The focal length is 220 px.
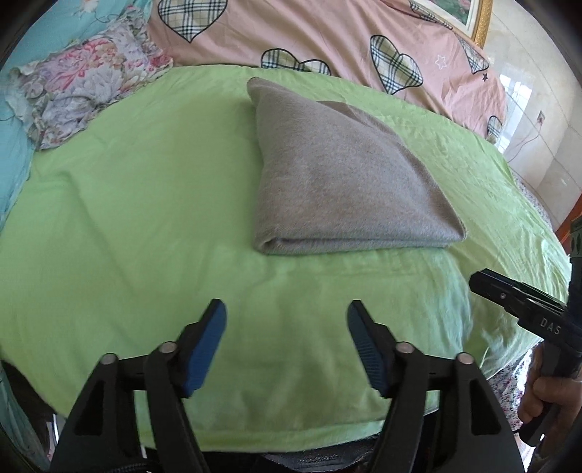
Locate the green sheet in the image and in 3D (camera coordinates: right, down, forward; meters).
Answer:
(127,225), at (-0.139, -0.017, 0.160)

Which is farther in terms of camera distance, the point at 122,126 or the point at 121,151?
the point at 122,126

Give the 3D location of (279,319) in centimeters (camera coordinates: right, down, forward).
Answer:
(-0.5, 4.8, 14.3)

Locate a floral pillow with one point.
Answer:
(83, 91)

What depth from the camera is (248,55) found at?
44.7cm

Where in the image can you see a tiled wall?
(538, 120)

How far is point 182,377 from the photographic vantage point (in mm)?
61

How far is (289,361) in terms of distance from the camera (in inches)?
5.08

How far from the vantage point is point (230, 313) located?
0.460 feet

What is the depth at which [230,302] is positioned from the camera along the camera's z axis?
0.144m

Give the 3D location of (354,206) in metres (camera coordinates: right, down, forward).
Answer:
(0.056, -0.033, 0.182)

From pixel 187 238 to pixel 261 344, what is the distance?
0.328 ft

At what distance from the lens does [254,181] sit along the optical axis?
0.225m

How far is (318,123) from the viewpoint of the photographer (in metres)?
0.207

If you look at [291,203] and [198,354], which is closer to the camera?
[198,354]

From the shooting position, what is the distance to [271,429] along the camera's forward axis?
108 millimetres

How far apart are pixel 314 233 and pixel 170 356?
0.126 meters

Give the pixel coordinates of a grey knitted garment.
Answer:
[338, 178]

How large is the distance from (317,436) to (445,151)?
62.8 cm

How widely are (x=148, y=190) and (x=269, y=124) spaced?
0.471ft

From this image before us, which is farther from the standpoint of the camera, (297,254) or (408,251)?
(408,251)
